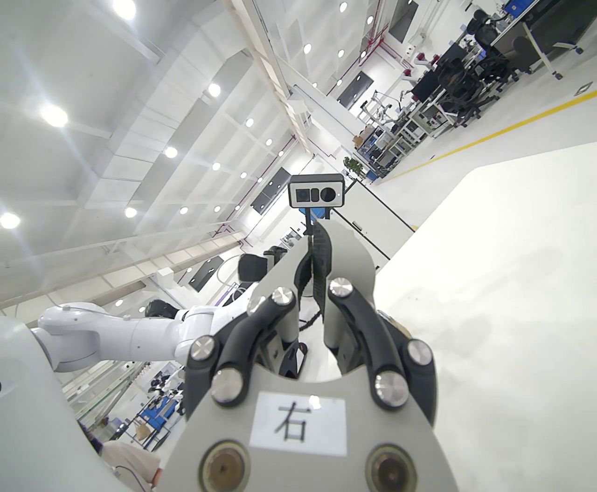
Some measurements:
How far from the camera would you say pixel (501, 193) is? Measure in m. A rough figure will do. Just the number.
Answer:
0.4
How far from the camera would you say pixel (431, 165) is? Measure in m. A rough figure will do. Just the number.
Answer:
3.8
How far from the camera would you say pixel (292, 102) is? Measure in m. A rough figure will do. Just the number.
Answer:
4.5
